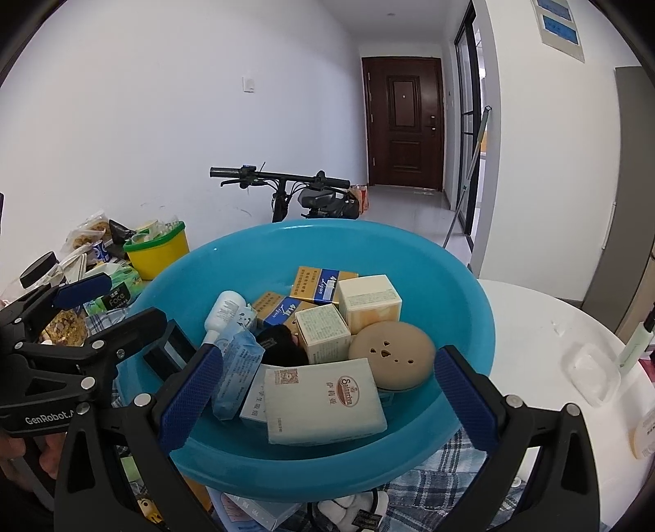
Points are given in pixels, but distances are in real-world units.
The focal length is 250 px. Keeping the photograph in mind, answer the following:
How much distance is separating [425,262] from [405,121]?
3840 mm

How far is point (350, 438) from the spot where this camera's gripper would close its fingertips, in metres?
0.069

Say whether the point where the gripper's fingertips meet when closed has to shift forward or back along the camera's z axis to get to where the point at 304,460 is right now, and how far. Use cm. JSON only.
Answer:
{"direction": "back", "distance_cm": 3.5}

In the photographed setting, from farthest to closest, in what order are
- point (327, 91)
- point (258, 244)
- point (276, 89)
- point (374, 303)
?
point (327, 91), point (276, 89), point (258, 244), point (374, 303)

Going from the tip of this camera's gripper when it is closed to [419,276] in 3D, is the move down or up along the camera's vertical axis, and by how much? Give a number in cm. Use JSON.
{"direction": "up", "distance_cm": 3.4}

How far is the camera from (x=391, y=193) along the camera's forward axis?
3.633 meters

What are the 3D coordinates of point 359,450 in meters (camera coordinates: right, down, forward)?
(0.016, 0.084, 0.098)

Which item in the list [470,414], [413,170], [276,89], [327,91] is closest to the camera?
[470,414]

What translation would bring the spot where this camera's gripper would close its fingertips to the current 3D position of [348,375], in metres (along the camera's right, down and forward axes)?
(0.014, 0.033, 0.035)

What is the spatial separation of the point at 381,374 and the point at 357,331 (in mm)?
66

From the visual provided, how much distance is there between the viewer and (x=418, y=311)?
0.260 m

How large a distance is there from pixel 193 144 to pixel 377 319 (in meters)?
0.981

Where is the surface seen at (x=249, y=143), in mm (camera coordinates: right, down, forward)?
(-394, -675, 1130)

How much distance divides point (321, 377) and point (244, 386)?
0.074 metres

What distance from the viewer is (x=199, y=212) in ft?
3.029

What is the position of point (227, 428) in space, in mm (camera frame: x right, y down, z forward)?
(-87, 135, 178)

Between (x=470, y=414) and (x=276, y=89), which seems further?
(x=276, y=89)

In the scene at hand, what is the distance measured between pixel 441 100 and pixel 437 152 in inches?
33.35

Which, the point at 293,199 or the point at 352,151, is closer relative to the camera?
the point at 293,199

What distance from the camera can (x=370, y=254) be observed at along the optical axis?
1.089 feet

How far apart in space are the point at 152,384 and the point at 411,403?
204mm

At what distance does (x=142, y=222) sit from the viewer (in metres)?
0.669

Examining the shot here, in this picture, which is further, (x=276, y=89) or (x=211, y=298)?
(x=276, y=89)

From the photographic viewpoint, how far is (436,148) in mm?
3208

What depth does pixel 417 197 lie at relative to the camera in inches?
135.59

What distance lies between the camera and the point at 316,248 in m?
0.360

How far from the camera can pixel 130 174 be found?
581mm
